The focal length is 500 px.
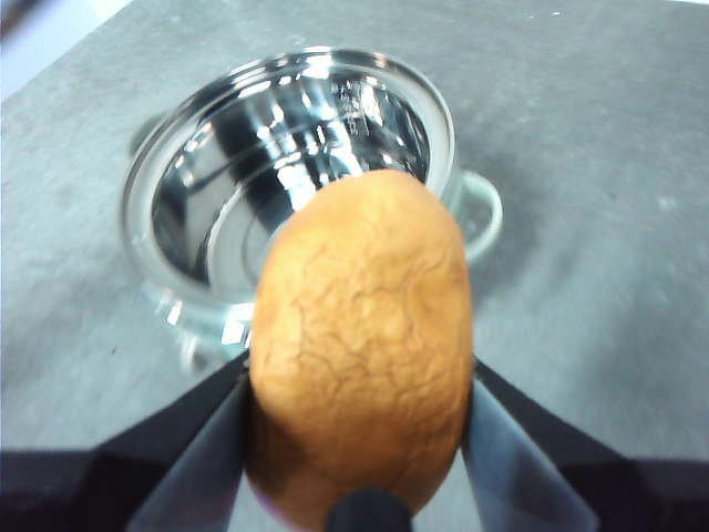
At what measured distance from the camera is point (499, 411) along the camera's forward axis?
9.9 cm

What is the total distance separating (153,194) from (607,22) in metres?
0.501

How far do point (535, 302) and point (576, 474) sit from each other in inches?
13.08

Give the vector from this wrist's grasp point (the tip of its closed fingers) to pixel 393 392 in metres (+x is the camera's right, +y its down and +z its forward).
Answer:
(0.006, -0.002, -0.041)

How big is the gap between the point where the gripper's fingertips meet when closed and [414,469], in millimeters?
41

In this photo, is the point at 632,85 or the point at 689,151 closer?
the point at 689,151

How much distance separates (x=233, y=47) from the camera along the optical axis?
2.233 ft

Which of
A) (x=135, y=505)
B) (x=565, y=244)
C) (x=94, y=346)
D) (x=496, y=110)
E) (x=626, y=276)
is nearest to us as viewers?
(x=135, y=505)

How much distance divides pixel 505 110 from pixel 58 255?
49.0 centimetres

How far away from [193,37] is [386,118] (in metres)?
0.471

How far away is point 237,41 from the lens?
685 mm

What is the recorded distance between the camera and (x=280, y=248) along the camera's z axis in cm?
10.5

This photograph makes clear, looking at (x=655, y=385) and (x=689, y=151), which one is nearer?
(x=655, y=385)

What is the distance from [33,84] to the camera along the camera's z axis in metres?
0.737

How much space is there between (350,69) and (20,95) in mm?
615

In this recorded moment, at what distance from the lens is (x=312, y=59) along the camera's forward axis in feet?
1.258

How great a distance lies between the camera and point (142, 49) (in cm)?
72.6

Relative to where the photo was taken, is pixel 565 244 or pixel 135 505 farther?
pixel 565 244

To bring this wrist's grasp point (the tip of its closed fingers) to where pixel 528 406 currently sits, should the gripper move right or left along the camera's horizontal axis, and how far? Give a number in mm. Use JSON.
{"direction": "right", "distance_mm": 34}

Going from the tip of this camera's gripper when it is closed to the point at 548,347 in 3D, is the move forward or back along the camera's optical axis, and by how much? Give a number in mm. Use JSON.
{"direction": "forward", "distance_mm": 235}

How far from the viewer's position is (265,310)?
10.0 cm

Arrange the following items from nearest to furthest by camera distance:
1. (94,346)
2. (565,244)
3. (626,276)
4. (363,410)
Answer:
(363,410) → (626,276) → (565,244) → (94,346)

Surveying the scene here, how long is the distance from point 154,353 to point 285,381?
15.35 inches

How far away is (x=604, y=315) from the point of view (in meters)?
0.373

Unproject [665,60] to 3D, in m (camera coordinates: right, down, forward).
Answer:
(0.299, -0.202, 0.495)

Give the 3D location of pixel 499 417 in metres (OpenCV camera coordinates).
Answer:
(0.027, 0.030, 0.099)

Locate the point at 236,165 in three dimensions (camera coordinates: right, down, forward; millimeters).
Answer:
(-109, -84, 428)
